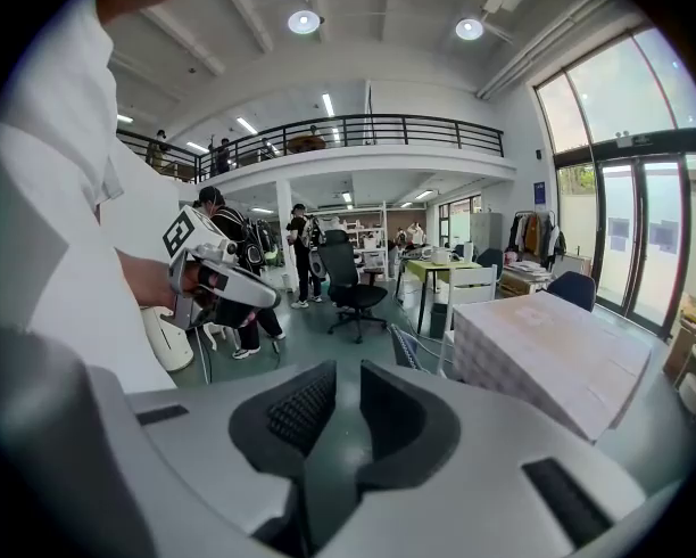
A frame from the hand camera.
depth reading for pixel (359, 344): 1.68 m.
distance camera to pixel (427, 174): 3.66 m.
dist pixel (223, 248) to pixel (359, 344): 1.66 m.
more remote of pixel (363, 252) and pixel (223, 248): Pixel (363, 252).
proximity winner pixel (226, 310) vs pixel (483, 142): Pixel (226, 310).
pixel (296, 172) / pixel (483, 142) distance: 4.40 m.
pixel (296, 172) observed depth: 3.03 m.
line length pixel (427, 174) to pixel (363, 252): 2.61 m.
